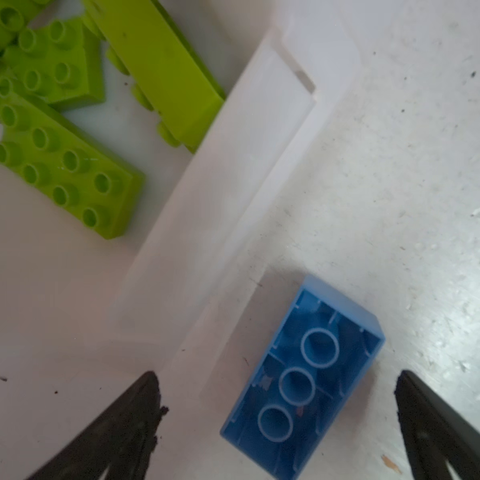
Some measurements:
Q: Relative to the upturned blue brick located at (307, 366), is the gripper on the left side? (Y/N)
A: Y
Q: To head to the upturned blue brick located at (307, 366), should the bin located at (237, 167) move down or up in the image?
A: down
Q: Quick check: is the hand left or right of the bin located at (237, 167) in the frame?
A: right
